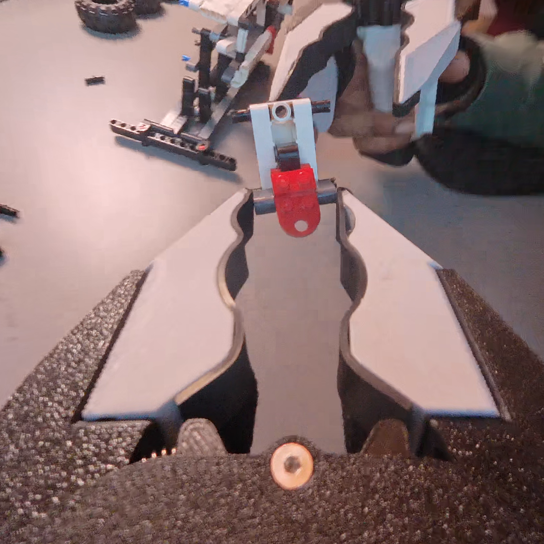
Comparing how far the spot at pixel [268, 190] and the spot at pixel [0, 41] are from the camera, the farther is the spot at pixel [0, 41].
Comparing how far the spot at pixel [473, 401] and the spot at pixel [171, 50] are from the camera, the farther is the spot at pixel [171, 50].
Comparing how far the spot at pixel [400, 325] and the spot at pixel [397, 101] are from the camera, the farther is the spot at pixel [397, 101].
